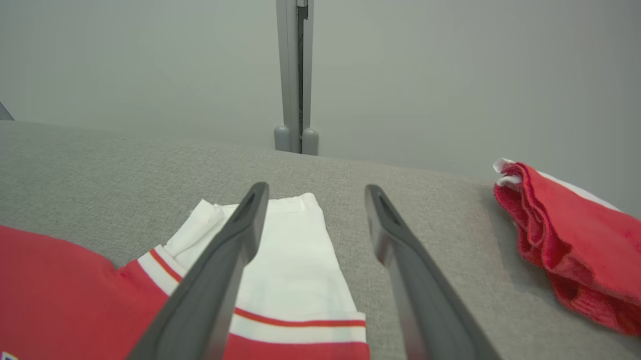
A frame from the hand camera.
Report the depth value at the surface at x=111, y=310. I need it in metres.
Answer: Somewhere near 0.141 metres.
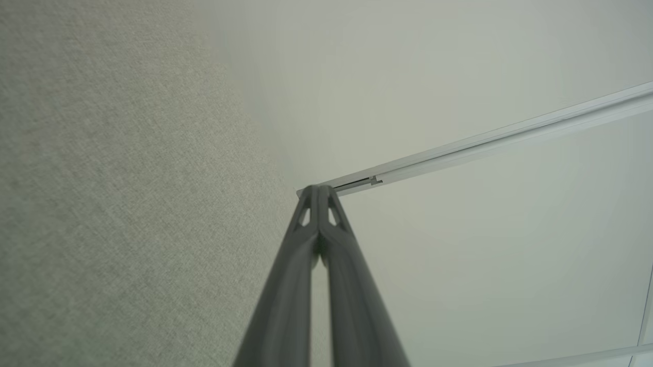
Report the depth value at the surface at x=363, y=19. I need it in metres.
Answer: Somewhere near 0.573 metres.
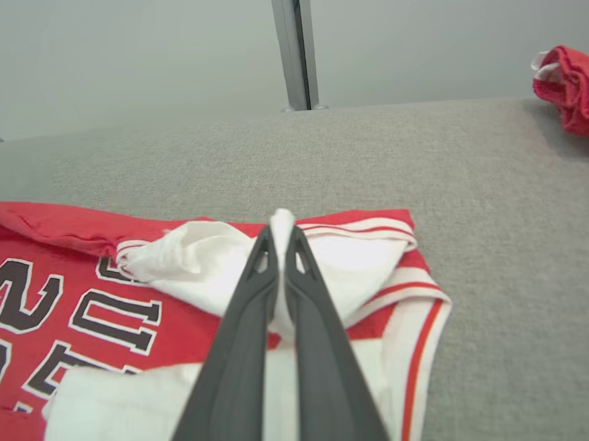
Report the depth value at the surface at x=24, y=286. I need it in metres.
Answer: Somewhere near 0.185 metres.
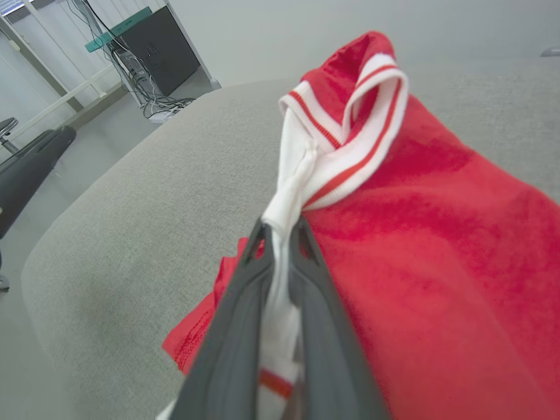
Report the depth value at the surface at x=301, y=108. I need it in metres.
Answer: Somewhere near 0.110 metres.
